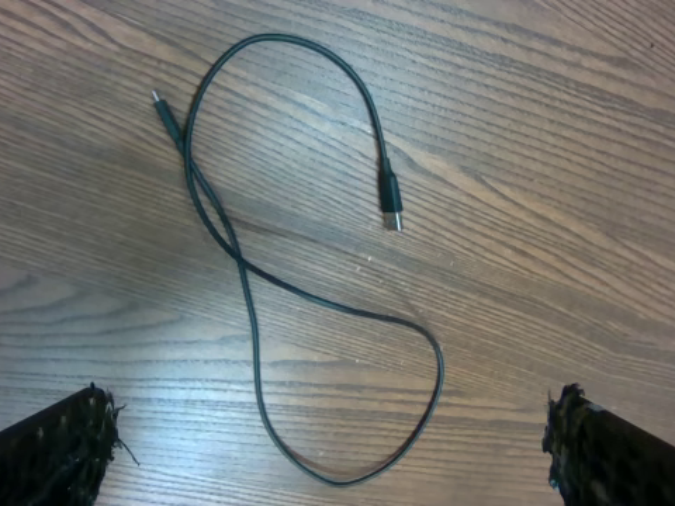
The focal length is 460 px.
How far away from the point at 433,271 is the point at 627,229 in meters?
0.172

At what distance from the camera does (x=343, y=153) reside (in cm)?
30.4

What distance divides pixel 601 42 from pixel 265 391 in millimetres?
350

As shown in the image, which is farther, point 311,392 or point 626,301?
point 626,301

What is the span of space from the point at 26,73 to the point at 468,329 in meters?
0.339

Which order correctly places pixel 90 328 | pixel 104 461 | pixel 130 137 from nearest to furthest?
pixel 104 461 < pixel 130 137 < pixel 90 328

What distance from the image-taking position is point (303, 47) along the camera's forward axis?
0.281 meters

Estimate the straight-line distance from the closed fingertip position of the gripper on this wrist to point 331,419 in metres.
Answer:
0.276

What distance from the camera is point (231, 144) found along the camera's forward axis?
286 millimetres

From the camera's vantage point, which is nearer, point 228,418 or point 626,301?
point 228,418

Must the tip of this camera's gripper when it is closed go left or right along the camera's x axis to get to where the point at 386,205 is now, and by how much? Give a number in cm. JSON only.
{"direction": "right", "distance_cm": 3.4}

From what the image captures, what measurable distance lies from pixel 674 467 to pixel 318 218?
0.260 meters

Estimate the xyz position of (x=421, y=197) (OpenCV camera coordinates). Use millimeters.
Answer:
(59, -39, 324)

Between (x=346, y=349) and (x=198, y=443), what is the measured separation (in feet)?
0.422

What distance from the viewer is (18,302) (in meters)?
0.282

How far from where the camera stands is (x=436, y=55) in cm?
30.1

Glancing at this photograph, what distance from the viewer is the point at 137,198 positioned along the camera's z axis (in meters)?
0.282

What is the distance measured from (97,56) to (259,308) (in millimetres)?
182

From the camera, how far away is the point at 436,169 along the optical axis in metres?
0.321

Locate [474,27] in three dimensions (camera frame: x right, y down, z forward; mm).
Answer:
(91, -150, 302)

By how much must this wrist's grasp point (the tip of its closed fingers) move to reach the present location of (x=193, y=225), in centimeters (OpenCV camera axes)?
(-9.2, -5.2, 19.9)

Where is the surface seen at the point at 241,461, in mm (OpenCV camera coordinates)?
(-74, 159, 346)

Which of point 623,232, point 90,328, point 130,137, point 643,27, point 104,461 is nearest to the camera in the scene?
point 104,461

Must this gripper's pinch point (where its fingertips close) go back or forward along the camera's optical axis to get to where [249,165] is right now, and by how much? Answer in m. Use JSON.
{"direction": "forward", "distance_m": 0.197}

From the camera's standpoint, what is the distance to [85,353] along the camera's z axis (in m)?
0.299

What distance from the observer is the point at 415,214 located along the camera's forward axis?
1.070 feet

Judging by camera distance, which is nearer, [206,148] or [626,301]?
[206,148]
